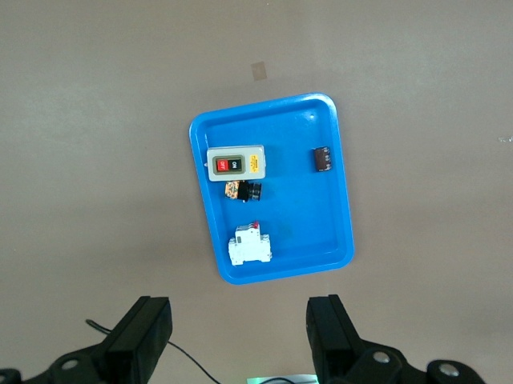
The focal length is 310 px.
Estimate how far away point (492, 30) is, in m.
0.539
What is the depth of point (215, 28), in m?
0.543
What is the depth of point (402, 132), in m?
0.575
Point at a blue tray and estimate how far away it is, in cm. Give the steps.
Position in the image: (301, 210)
Opposite edges: (259, 102), (288, 276)
Size in the image = sqrt((288 - 259)**2 + (276 - 102)**2) = 176 px
True size ~ 33.0 cm
Distance from the camera = focal length * true size / size in the image = 310 * 33.0 / 176 = 58.1 cm
